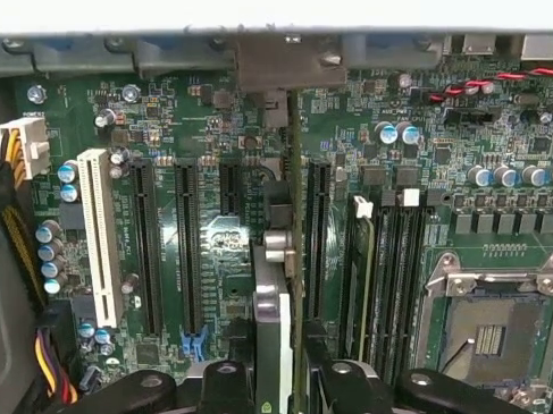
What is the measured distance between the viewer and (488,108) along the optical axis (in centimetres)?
20.5

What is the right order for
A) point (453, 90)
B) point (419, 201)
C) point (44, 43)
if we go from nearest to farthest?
point (44, 43) < point (453, 90) < point (419, 201)

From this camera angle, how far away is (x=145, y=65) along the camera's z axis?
8.9 cm

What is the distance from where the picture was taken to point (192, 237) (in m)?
0.216

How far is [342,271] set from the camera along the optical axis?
0.746 feet

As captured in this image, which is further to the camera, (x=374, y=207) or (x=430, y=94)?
(x=374, y=207)

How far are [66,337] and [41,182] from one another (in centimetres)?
7.8

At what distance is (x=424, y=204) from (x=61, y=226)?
0.168 m

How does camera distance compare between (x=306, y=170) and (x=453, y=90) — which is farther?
(x=306, y=170)

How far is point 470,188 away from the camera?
21.8 centimetres

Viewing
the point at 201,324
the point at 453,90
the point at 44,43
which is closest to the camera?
the point at 44,43

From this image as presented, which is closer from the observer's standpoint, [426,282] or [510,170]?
[510,170]

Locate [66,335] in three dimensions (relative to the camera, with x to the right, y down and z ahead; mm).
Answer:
(-104, 63, 217)

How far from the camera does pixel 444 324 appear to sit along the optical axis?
240 mm

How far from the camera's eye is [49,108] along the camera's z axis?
0.194 metres

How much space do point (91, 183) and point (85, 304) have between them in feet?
0.220

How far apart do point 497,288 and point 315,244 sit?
3.92 inches

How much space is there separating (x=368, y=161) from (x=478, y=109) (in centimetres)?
5.3

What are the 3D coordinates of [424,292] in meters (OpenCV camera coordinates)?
(0.075, 0.043, 0.233)

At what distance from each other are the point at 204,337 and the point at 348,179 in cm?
10.7

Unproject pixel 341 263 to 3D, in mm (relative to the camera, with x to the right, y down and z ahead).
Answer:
(32, 28, 226)

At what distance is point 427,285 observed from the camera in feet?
0.759

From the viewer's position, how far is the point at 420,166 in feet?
0.698
